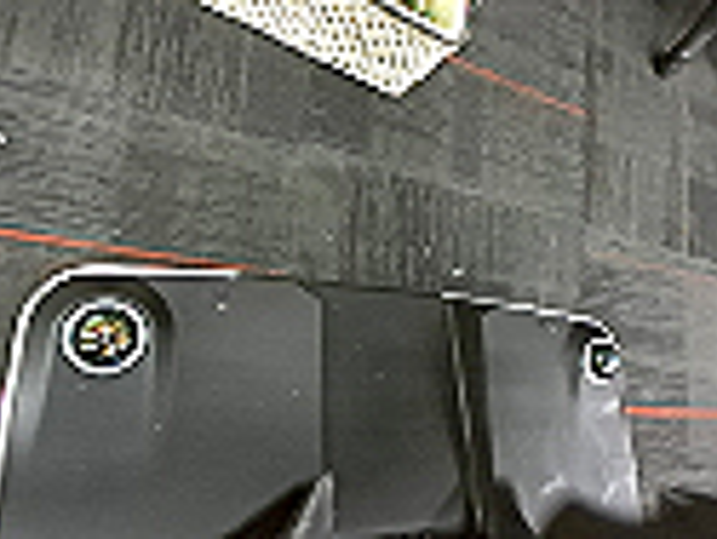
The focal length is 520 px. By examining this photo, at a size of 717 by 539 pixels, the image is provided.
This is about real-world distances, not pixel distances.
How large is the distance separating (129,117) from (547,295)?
2.509 ft

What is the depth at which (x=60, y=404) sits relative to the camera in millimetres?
370

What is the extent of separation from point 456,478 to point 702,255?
1062mm

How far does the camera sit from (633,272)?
1.098 meters

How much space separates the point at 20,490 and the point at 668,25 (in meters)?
1.591

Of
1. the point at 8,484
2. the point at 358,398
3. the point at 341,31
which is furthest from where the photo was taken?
the point at 341,31

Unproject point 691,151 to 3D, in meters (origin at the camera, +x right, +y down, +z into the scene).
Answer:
(0.851, -0.301, 1.260)

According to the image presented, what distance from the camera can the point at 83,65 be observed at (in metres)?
0.664

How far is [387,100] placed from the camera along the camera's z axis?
866 mm

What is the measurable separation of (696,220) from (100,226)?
1.304 metres

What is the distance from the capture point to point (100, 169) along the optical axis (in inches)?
25.90

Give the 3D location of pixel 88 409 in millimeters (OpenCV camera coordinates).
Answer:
(-191, 100, 376)

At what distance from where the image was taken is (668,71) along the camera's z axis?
121.5cm

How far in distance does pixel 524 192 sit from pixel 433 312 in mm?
509

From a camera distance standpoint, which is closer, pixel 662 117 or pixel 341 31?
pixel 341 31

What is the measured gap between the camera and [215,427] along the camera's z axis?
412 millimetres

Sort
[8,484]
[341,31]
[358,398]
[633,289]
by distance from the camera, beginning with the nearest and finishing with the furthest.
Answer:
[8,484], [358,398], [341,31], [633,289]

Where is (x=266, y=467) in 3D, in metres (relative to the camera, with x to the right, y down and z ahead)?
(-0.075, 0.163, 0.425)

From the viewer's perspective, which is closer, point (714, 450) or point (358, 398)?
point (358, 398)

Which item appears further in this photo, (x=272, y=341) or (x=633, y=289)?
(x=633, y=289)

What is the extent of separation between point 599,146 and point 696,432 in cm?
70.4

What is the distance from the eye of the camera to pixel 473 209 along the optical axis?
3.024ft

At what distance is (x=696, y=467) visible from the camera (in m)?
1.117
